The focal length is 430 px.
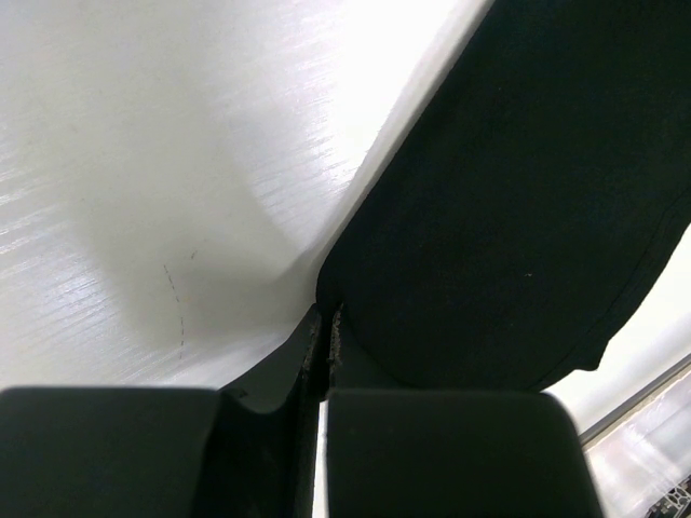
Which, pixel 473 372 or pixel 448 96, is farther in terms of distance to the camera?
pixel 473 372

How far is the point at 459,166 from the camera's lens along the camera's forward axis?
5.46 inches

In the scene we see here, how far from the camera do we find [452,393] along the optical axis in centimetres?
3.4

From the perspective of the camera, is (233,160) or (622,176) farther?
(622,176)

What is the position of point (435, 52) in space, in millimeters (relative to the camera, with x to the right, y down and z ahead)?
(26, -60, 120)

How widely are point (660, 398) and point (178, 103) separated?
0.470 meters

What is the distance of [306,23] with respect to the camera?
10.1 centimetres

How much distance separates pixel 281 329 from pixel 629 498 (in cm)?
67.6

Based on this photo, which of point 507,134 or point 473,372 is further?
point 473,372

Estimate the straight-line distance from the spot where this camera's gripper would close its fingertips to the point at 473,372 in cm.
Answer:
9.2

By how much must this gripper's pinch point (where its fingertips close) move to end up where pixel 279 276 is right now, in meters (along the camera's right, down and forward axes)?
(-0.015, -0.012, -0.015)

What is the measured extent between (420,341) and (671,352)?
0.316 meters

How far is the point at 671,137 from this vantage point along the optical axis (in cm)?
17.9

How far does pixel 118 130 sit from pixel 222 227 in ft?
0.115

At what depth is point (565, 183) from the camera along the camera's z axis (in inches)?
6.50

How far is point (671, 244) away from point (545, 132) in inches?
5.19

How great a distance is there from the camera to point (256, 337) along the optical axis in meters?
0.143

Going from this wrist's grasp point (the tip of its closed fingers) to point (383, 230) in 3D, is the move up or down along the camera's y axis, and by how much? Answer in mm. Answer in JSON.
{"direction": "up", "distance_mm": 27}

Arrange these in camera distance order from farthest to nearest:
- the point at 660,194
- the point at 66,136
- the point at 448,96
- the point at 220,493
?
the point at 660,194 → the point at 448,96 → the point at 66,136 → the point at 220,493

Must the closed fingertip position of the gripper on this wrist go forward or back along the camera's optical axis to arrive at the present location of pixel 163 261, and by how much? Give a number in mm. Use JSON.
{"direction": "back", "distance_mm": 35}

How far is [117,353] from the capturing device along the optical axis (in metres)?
0.122

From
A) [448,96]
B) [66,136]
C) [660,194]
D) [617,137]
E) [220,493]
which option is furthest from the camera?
[660,194]

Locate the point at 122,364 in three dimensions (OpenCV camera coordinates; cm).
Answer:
(-6.6, 3.0, 12.4)

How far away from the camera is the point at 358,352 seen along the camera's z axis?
0.099 m

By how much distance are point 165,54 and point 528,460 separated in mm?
100

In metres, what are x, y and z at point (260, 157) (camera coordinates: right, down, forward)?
(-0.022, -0.028, 0.112)

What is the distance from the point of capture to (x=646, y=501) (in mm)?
662
